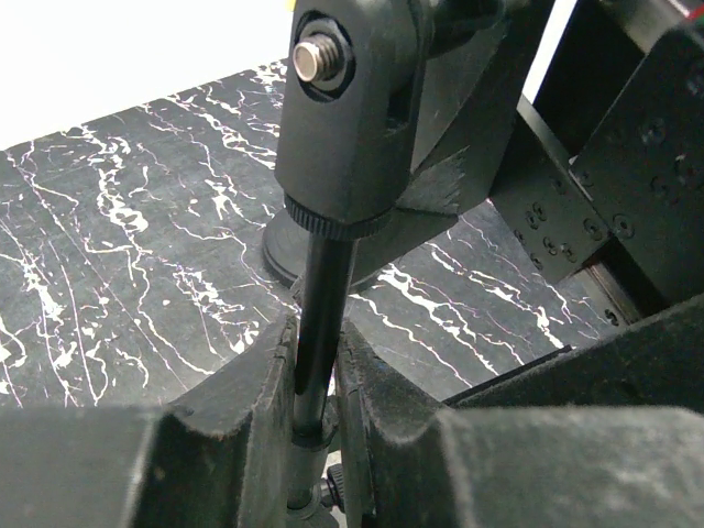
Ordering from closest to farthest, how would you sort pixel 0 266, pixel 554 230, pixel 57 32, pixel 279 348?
pixel 279 348
pixel 554 230
pixel 0 266
pixel 57 32

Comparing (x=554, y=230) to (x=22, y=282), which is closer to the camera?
(x=554, y=230)

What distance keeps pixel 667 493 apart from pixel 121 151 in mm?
557

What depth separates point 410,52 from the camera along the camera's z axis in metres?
0.071

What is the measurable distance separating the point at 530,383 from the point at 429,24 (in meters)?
0.080

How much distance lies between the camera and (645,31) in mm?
90

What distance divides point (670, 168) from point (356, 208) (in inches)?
2.40

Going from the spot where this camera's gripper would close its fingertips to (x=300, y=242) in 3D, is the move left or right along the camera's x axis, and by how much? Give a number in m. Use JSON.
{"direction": "left", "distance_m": 0.034}

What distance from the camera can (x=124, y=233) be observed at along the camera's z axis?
16.45 inches

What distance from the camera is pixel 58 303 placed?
358 millimetres

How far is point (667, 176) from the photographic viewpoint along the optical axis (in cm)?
9.3

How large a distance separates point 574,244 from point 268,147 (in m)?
0.447

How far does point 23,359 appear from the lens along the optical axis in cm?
32.2

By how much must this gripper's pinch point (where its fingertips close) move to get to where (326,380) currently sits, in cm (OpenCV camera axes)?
(0.5, 1.1, -2.6)

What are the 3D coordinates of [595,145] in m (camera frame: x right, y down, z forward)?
(0.053, -0.026, 0.106)

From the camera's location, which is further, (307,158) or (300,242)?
(300,242)

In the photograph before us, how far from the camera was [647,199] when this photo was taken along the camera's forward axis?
101 mm

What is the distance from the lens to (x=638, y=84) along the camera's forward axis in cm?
9.0

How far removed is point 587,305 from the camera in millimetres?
429

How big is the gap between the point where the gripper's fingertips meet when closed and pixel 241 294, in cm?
25.3

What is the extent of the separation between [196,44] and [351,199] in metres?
0.631

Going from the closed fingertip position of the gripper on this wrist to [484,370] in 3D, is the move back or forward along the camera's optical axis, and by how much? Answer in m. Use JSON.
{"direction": "forward", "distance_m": 0.220}

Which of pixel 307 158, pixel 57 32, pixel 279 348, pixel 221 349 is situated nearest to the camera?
pixel 307 158

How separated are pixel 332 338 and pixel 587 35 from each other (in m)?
0.094

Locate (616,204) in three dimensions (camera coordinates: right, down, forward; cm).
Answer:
(5.9, -1.3, 10.9)

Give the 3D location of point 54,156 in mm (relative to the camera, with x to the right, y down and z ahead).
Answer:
(-313, -113, 479)

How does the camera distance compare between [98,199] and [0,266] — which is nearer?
[0,266]
